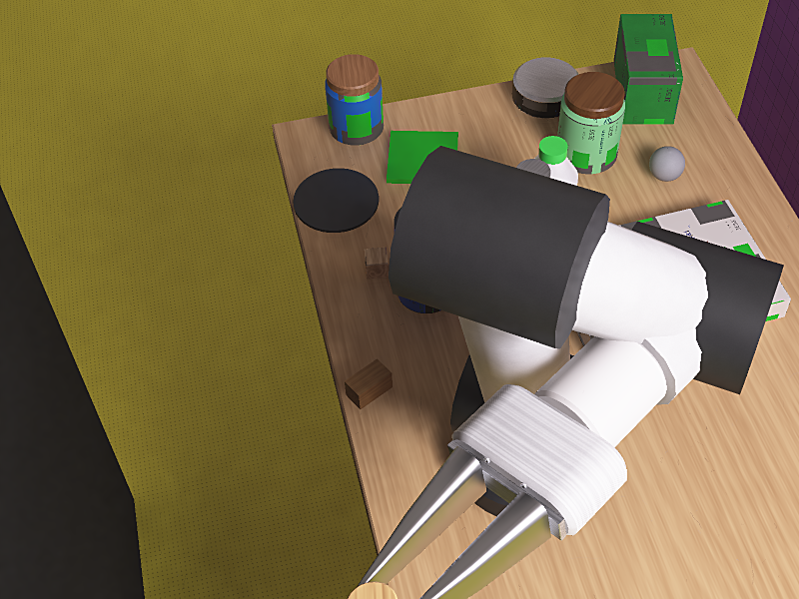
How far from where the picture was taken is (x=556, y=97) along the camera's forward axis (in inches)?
56.95

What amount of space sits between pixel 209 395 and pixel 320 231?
37.53 inches

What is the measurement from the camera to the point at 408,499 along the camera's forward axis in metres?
1.143

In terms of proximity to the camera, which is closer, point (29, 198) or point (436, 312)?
point (436, 312)

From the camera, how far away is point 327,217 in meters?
1.374

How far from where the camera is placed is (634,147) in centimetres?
143.7

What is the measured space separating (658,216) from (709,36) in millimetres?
1695

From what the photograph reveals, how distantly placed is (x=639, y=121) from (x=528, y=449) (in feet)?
2.488

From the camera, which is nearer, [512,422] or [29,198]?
[512,422]

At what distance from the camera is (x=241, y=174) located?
2610 mm

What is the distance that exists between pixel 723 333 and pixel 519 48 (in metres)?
2.109

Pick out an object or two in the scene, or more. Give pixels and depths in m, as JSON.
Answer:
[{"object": "block", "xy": [369, 383], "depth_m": 1.198}, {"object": "jar", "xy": [354, 100], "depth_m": 1.390}]

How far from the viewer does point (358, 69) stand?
1396 mm

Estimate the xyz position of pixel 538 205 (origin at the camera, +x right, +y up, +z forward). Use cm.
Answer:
(8.5, 5.8, 71.5)

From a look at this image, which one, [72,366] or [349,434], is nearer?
[349,434]

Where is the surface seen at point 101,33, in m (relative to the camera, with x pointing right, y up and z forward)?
(-0.750, 0.670, 2.934)

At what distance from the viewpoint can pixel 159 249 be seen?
8.130 ft

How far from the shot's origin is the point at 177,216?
2536 millimetres
